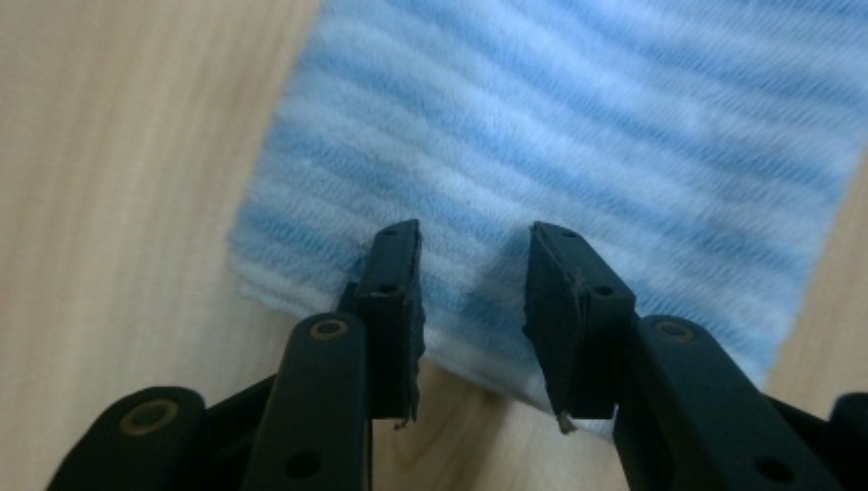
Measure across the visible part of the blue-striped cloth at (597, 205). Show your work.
Physical size ≈ 16.5 cm
Endpoints: (242, 205), (836, 205)
Apparent size = 836 - 242 = 594 px
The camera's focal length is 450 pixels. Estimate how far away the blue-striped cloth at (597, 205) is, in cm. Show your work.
Depth = focal length · physical size / apparent size = 450 · 16.5 / 594 = 12.5 cm
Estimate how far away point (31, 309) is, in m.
0.135
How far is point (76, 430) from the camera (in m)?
0.134
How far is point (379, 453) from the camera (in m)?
0.131
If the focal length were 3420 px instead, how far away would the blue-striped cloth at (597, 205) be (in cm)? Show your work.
Depth = focal length · physical size / apparent size = 3420 · 16.5 / 594 = 95.0 cm
